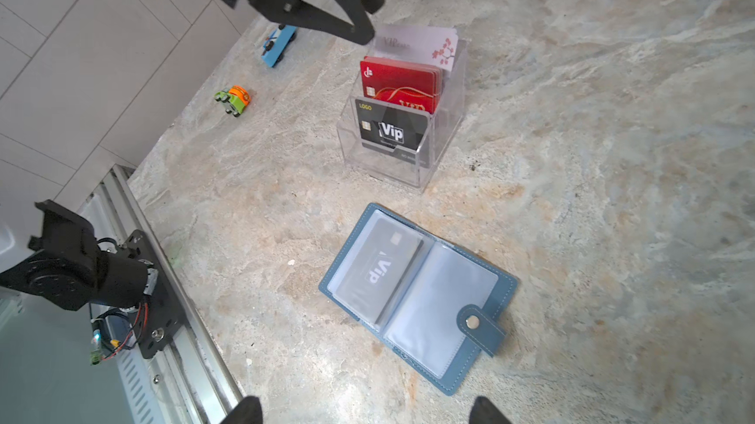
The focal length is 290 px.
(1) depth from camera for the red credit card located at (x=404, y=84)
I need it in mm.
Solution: In this image, the depth of the red credit card located at (x=404, y=84) is roughly 284mm.
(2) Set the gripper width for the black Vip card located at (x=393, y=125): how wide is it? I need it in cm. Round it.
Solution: The estimated width of the black Vip card located at (x=393, y=125) is 5cm.
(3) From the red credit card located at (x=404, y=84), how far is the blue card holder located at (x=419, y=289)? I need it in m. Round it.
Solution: The segment joining the red credit card located at (x=404, y=84) and the blue card holder located at (x=419, y=289) has a length of 0.18m.
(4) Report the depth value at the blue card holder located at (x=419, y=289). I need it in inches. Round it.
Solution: The camera is separated from the blue card holder located at (x=419, y=289) by 10in.
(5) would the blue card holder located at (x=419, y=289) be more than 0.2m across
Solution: no
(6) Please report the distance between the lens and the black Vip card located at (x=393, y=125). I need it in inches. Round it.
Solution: Seen from the camera, the black Vip card located at (x=393, y=125) lies at a depth of 12in.
